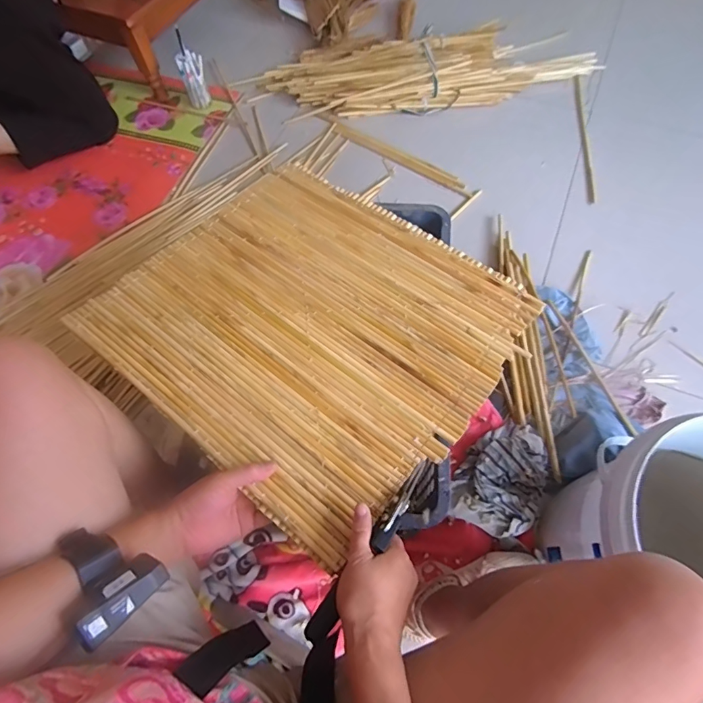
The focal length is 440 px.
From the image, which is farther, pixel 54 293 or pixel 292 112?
pixel 292 112

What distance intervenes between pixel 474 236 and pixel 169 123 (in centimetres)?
95.7

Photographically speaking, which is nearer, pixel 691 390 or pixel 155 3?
pixel 691 390

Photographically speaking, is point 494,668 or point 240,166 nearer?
point 494,668

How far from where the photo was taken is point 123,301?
592 millimetres

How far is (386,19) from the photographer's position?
147.3 centimetres

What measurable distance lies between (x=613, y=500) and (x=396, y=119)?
1140 mm

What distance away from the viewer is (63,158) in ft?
4.056

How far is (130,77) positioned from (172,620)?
1.566 m

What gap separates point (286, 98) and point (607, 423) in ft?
4.026

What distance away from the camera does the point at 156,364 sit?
1.795 feet

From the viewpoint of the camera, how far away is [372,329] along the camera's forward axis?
1.900ft

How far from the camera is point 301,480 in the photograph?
476 mm

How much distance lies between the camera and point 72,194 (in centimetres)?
119.2

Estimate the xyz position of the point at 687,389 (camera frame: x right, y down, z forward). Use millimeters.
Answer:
(662, 75, 861)

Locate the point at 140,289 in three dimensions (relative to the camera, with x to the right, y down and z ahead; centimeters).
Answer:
(-29.3, -8.6, 60.5)

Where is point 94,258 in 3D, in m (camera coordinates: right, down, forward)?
(-0.621, -0.225, 1.057)

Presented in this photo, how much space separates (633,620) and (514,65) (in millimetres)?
1448

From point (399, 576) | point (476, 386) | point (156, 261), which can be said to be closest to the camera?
point (399, 576)

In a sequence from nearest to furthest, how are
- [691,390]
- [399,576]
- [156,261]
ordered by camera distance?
[399,576] < [156,261] < [691,390]

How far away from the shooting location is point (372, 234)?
0.664m

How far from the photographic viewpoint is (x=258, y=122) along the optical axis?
50.66 inches

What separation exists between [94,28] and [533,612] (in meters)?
1.639
